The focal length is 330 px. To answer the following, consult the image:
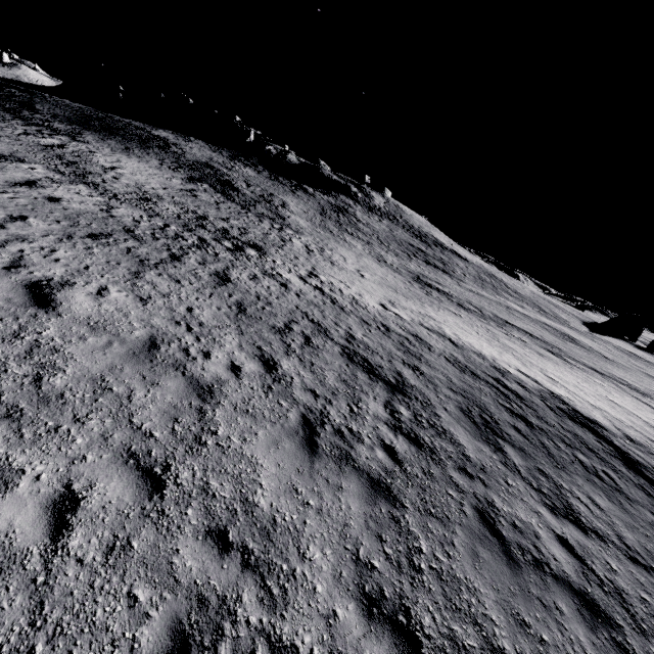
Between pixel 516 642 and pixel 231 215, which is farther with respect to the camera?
pixel 231 215

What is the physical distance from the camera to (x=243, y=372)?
7.96 meters

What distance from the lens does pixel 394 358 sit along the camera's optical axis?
1221 cm

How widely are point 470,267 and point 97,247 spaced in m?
62.2

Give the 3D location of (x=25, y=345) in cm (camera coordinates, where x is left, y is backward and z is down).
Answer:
(563, -610, 35)

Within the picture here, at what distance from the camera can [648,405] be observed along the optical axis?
71.0 feet

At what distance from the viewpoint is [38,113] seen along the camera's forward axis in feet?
124

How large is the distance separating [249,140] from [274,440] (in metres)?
77.6

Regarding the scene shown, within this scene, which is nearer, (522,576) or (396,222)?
(522,576)

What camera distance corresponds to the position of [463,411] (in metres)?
10.5

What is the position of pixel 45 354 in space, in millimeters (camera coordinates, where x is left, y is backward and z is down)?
(5270, -6121, 507)

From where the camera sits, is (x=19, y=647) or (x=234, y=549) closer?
(x=19, y=647)

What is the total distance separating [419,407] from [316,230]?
31.8 m

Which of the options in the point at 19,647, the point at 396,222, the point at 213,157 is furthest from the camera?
the point at 396,222

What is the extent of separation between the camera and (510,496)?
7672 millimetres

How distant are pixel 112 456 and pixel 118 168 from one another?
31.4 m

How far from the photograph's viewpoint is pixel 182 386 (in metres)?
6.72

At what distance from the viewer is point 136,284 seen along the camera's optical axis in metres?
9.67

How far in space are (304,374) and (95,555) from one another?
5624 millimetres

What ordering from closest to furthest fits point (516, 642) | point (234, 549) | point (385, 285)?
point (234, 549)
point (516, 642)
point (385, 285)

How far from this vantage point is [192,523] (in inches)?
179

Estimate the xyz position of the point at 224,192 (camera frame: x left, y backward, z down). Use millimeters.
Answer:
(11591, -36906, -15166)

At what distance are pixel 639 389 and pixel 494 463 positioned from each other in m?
27.0
